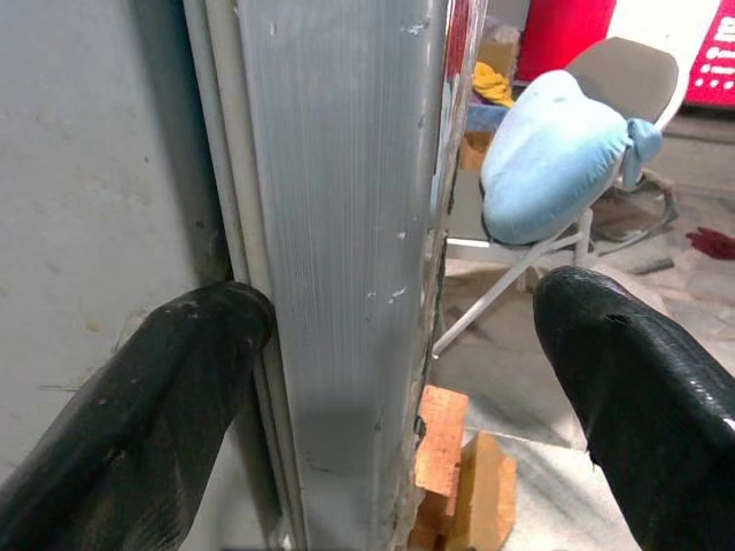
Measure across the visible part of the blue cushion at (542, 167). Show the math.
Real size ≈ 29.5 cm
Endpoints: (490, 233), (596, 101)
Size in pixels = √((596 − 490)² + (233 − 101)²) = 169 px
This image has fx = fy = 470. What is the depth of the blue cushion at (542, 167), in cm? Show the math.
Depth = focal length × real size ÷ size in pixels = 470 × 29.5 ÷ 169 = 82.0 cm
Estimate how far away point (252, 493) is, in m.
0.131
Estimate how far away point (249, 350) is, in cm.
8.9
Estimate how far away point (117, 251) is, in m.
0.085
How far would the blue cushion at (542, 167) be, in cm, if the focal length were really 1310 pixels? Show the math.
Depth = focal length × real size ÷ size in pixels = 1310 × 29.5 ÷ 169 = 228.7 cm
